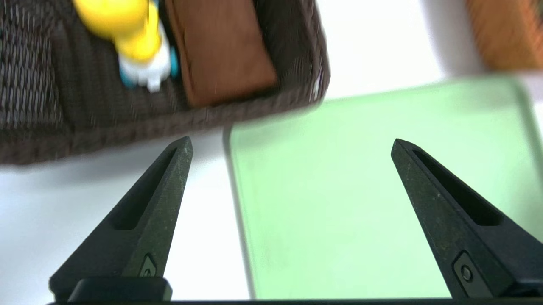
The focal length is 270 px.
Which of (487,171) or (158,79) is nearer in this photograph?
(158,79)

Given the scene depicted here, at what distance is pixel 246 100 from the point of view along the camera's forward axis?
0.30 meters

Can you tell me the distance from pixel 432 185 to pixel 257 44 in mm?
248

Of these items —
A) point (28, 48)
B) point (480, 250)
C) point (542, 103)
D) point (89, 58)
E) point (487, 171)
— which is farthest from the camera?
point (542, 103)

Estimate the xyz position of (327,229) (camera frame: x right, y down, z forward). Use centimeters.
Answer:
(6.5, 8.6, 31.1)

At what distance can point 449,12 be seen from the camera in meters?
0.37

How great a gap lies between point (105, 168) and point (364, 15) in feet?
1.21

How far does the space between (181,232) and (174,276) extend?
0.154 feet

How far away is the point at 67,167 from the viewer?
0.975 feet

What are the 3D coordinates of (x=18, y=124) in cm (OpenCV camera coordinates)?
(-22.0, -2.6, 23.5)

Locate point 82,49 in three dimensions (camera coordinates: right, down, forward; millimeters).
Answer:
(-209, -116, 300)

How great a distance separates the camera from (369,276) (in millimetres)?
309

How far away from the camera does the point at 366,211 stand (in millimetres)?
318

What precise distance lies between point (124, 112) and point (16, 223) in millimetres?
161

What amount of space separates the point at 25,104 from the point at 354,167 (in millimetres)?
339

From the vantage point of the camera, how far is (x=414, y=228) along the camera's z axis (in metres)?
0.32

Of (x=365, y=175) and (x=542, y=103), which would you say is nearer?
(x=365, y=175)

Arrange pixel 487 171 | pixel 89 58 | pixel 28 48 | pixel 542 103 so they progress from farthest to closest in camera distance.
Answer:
pixel 542 103, pixel 487 171, pixel 89 58, pixel 28 48

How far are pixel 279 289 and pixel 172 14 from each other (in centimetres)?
32.3

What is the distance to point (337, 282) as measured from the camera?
11.99 inches

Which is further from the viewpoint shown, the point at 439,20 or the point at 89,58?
the point at 439,20

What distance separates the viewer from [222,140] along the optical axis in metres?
0.32

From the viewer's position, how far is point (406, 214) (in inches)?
12.66
